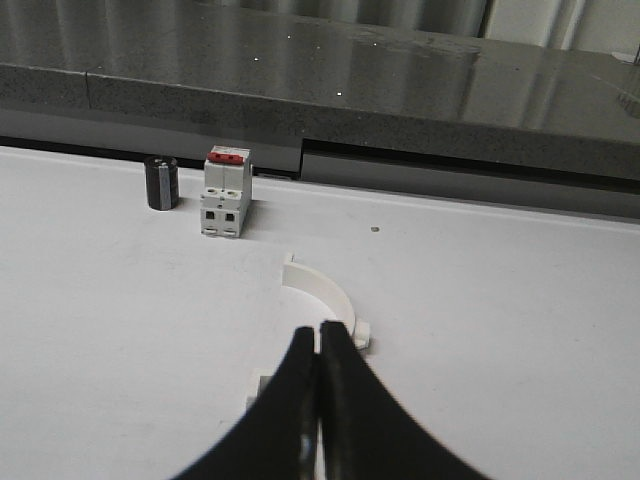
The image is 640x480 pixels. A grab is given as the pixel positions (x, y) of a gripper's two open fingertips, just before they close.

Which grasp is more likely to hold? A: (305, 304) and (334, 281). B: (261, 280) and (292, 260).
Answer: A

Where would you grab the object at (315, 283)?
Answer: [[319, 328], [365, 308]]

